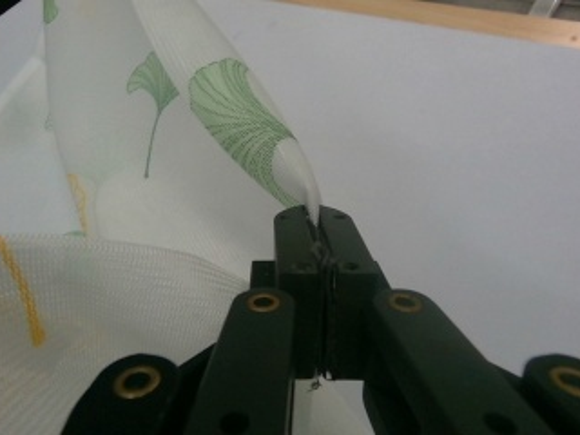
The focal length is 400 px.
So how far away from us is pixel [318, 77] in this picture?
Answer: 26.2 cm
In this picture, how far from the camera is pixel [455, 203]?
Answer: 19.2 cm
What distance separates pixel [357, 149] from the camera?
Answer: 22.1 cm
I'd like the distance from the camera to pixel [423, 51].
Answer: 26.2 cm
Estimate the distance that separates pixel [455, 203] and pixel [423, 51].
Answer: 12.5 cm
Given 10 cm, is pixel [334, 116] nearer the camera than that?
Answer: No
